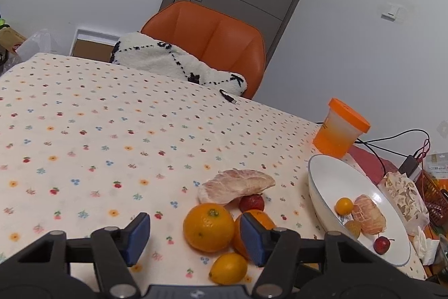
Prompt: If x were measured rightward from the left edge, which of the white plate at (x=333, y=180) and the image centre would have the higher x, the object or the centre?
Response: the object

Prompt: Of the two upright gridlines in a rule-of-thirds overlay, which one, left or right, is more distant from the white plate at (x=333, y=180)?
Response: left

